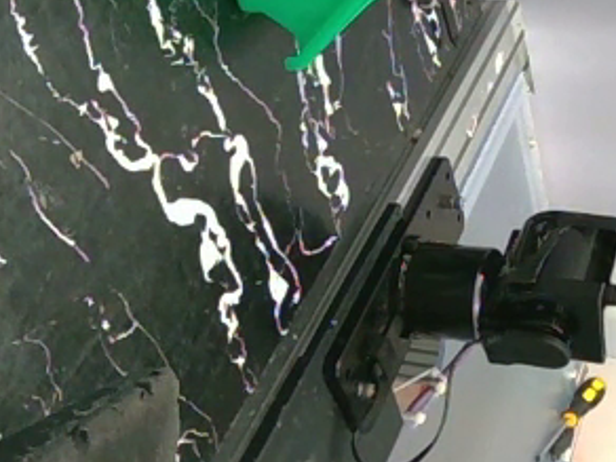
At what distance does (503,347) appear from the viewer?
1.765 feet

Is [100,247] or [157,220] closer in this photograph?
[100,247]

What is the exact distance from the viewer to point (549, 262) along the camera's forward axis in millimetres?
517

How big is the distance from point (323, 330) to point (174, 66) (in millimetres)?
187

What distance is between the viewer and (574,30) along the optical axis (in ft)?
2.48

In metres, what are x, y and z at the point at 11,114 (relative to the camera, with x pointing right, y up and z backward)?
(-0.098, 0.039, -0.329)

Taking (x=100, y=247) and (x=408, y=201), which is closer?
(x=100, y=247)

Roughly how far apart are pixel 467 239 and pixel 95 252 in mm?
400

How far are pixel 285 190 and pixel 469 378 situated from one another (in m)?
0.32

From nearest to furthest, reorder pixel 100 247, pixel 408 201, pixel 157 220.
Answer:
pixel 100 247
pixel 157 220
pixel 408 201

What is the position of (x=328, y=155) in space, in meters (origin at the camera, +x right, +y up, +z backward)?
(0.014, 0.042, -0.517)

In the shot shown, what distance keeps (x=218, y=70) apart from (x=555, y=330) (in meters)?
0.24

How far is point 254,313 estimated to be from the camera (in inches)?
18.21

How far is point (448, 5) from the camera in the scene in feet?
2.12

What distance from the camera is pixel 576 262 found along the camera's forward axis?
0.51 metres

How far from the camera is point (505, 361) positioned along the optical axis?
21.75 inches

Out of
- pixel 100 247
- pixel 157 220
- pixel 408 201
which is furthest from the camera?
pixel 408 201

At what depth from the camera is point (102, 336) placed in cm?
37.3

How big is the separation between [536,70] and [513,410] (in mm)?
318

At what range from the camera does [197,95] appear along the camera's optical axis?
1.359ft

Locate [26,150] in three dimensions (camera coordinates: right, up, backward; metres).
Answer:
(-0.094, 0.027, -0.335)

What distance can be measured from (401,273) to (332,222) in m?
0.08
